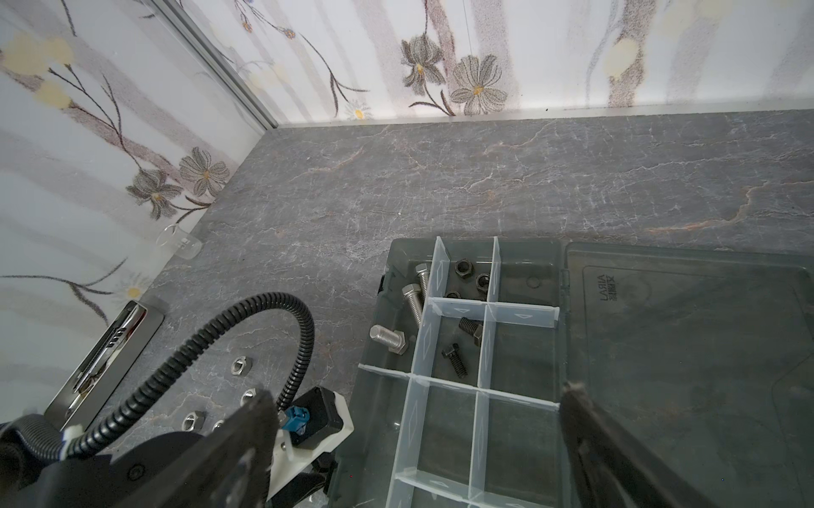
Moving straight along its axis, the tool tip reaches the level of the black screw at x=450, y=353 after 16.2 centimetres.
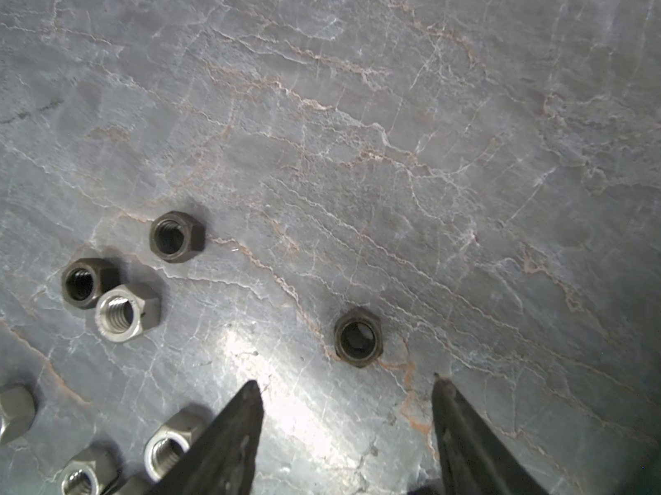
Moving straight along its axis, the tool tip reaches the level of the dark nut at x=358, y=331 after 3.5 centimetres.
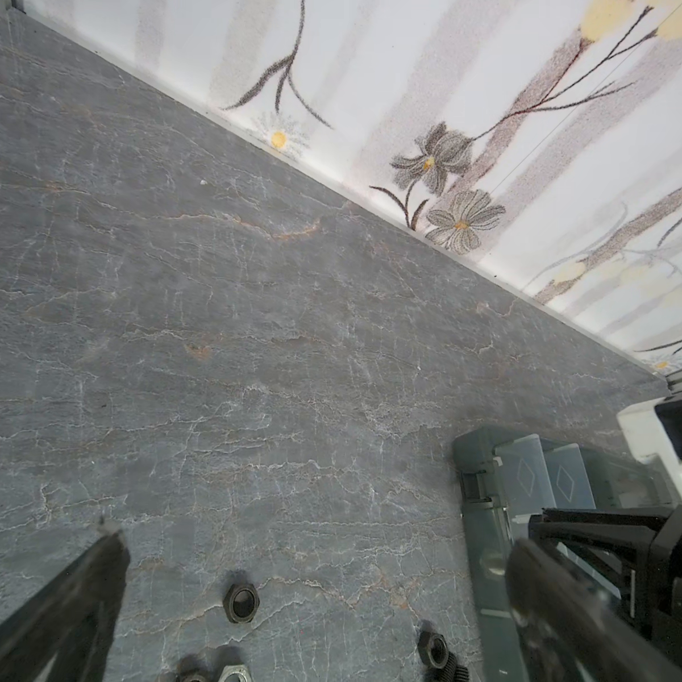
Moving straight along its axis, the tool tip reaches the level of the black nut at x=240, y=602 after 9.0 centimetres.
